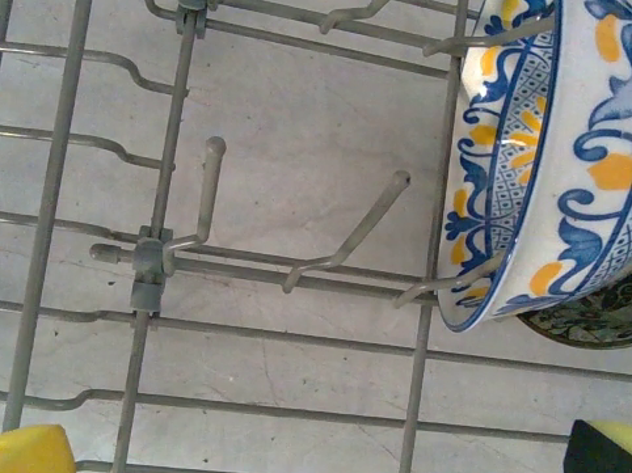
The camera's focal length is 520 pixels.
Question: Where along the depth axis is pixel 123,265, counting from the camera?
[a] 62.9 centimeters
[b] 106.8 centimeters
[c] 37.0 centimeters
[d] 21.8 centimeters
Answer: [d]

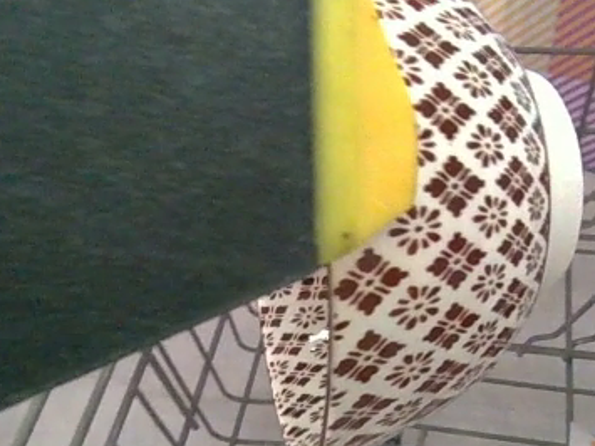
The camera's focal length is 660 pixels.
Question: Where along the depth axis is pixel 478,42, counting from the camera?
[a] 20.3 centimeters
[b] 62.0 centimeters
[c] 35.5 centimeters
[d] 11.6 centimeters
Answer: [d]

